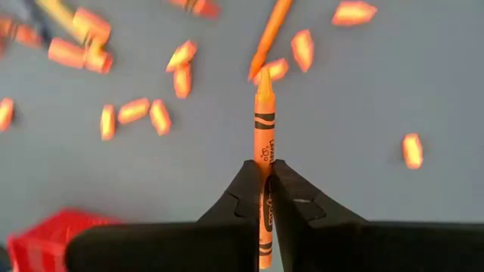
To get the orange paper-wrapped crayon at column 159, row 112 closer to the gripper, should someone slide it right or left in the camera image?
a: right
b: left
a: right

Nudging the orange paper-wrapped crayon sideways with fingers on its right side in the camera's view: toward the gripper or away from the gripper?
a: toward the gripper
b: away from the gripper
b: away from the gripper

If this photo were printed as a transparency, would the orange crayon stub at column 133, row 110 appear on the left or right when viewed face-up?
a: left
b: right
a: left

Would shifting the gripper to the left, as the camera sees it, shrink its sideways misalignment with the orange crayon stub?
a: yes
b: no
a: yes

